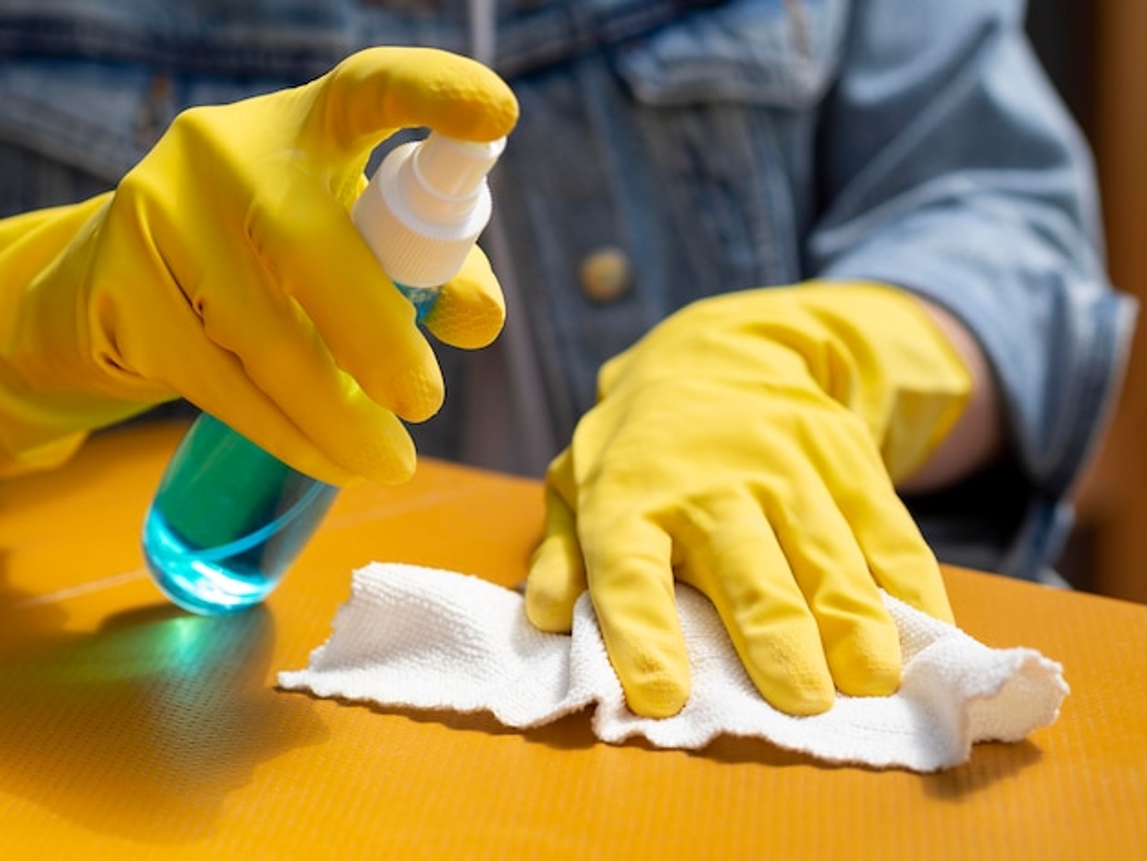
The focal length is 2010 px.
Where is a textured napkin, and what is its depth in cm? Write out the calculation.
Position in the image: (576, 673)
Opposite edges: (284, 673), (1054, 717)
Size in the image = √((1054 - 284)² + (717 - 673)²) = 771 px
Physical size ≈ 25.2 cm
Distance = focal length × physical size / size in the image = 2010 × 25.2 / 771 = 65.7 cm
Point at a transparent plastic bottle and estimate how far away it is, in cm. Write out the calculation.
Position in the image: (257, 491)
Opposite edges: (176, 601), (469, 143)
Size in the image = √((469 - 176)² + (601 - 143)²) = 544 px
Physical size ≈ 19.2 cm
Distance = focal length × physical size / size in the image = 2010 × 19.2 / 544 = 70.9 cm
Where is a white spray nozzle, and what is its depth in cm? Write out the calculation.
Position in the image: (427, 207)
Opposite edges: (389, 275), (468, 141)
Size in the image = √((468 - 389)² + (275 - 141)²) = 156 px
Physical size ≈ 4.8 cm
Distance = focal length × physical size / size in the image = 2010 × 4.8 / 156 = 61.8 cm
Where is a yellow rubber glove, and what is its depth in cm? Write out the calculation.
Position in the image: (757, 491)
Opposite edges: (614, 667), (915, 301)
Size in the image = √((915 - 614)² + (667 - 301)²) = 474 px
Physical size ≈ 17.2 cm
Distance = focal length × physical size / size in the image = 2010 × 17.2 / 474 = 72.9 cm
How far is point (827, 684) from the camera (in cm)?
64.1
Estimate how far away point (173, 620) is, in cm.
73.9
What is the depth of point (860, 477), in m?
0.734
